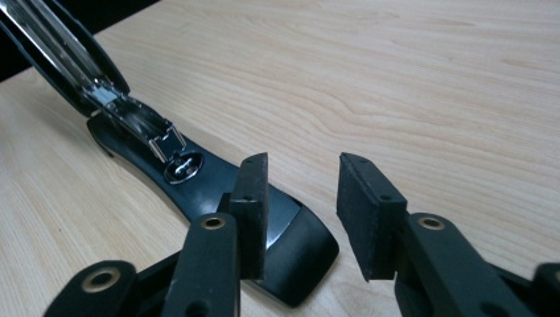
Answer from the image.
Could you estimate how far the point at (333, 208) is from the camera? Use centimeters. The point at (333, 208) has a depth from the camera of 16.7 centimeters.
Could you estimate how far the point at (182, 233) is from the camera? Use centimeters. The point at (182, 233) has a depth from the camera of 17.5 centimeters.
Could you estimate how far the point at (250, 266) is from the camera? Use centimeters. The point at (250, 266) has a depth from the camera of 7.6 centimeters.
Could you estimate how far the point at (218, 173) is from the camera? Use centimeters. The point at (218, 173) has a depth from the camera of 18.1 centimeters.
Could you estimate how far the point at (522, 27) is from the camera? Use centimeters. The point at (522, 27) has a depth from the camera of 25.2 centimeters.
